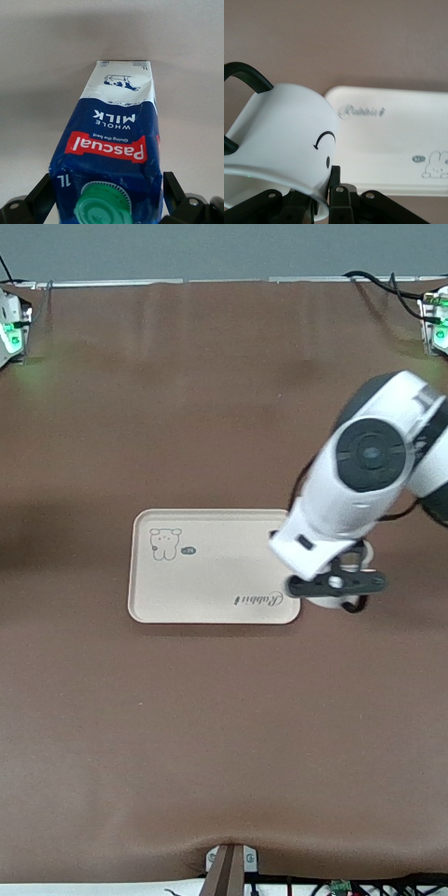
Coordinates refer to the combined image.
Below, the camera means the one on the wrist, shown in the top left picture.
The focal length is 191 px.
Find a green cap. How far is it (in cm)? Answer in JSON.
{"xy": [104, 204], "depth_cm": 10.4}
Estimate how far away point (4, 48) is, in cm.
26.6
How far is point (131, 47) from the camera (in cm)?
25.9
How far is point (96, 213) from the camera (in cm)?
10.7
